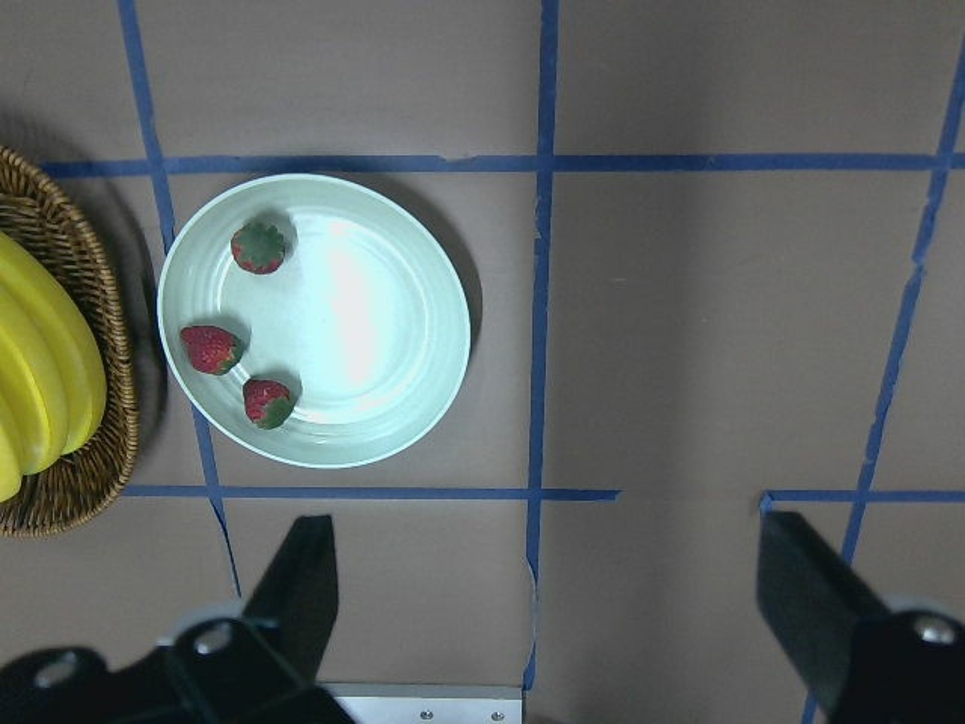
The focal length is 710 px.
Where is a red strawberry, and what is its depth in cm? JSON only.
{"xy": [213, 347], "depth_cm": 44.6}
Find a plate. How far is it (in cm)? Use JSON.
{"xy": [359, 323], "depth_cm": 46.3}
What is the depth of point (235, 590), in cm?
55.7
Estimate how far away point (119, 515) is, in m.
0.53
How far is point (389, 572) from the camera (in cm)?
54.7
